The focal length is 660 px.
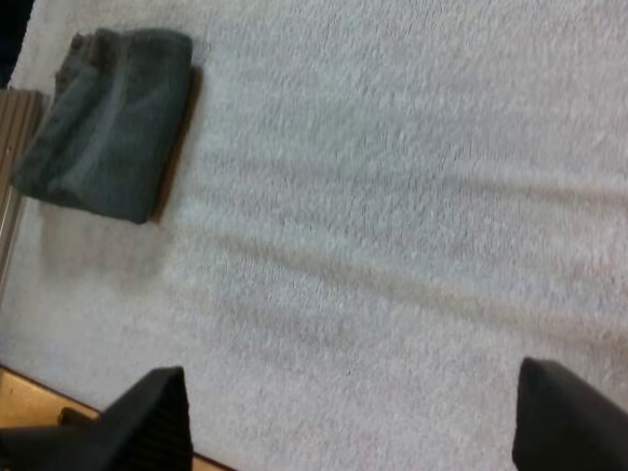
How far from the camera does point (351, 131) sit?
43.6 centimetres

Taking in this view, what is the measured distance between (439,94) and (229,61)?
0.185 m

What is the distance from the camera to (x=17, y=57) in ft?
2.337

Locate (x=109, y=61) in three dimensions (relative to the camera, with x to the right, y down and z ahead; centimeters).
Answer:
(-16.8, -14.4, 54.8)

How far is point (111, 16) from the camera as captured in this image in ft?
1.988

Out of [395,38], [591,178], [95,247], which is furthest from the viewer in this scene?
[95,247]

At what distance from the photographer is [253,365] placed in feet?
1.484

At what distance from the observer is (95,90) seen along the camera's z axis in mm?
549

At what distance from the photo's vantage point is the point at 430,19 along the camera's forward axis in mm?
414

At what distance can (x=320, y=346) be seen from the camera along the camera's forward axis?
42.5 centimetres

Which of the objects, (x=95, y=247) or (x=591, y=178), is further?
(x=95, y=247)

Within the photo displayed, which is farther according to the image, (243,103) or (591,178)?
(243,103)

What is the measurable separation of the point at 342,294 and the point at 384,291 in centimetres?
3.1

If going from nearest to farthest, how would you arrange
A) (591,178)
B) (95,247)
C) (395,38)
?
(591,178), (395,38), (95,247)

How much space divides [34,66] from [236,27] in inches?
10.61

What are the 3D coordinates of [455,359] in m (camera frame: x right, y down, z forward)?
(0.080, 0.070, 0.372)

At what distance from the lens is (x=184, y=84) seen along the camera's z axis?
518 mm

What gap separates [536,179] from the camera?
1.181ft

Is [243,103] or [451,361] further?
[243,103]

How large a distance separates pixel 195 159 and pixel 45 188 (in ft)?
0.440

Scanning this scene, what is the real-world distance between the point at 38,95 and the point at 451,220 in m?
0.457

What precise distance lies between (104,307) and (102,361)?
44 millimetres

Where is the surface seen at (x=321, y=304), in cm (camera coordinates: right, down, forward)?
(0.5, 4.5, 42.9)
